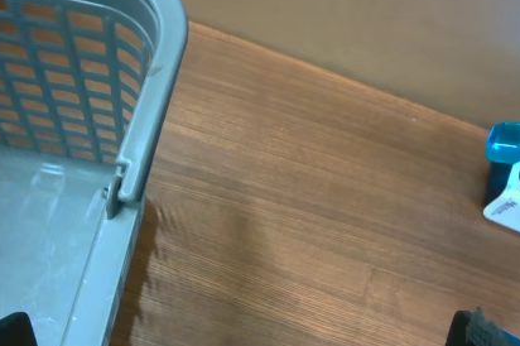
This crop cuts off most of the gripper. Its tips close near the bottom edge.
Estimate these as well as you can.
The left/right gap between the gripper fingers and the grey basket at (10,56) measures 191 mm left.
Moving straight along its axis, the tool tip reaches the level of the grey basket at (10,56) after 278 mm.
